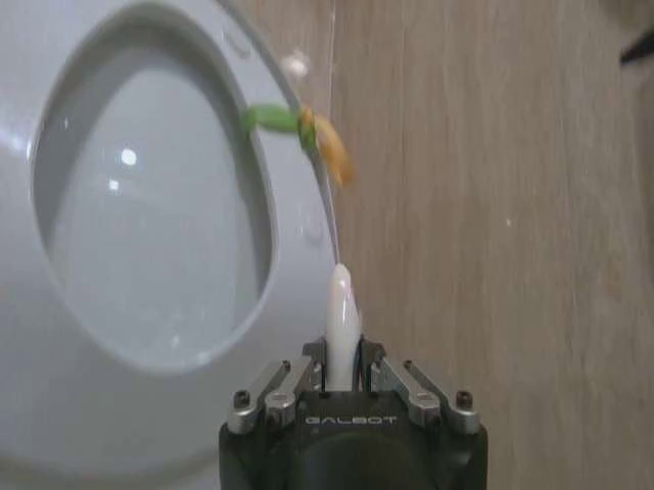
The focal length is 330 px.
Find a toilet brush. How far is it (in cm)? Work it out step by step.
Location: (341, 323)
Edges: (326, 327), (361, 327)
Span in pixels = 361 - 326 = 35 px
Physical span ≈ 2.2 cm
Depth = focal length × physical span / span in pixels = 330 × 2.2 / 35 = 20.7 cm
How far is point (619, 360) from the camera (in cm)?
42.4
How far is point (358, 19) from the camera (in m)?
0.925
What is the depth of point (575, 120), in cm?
49.7
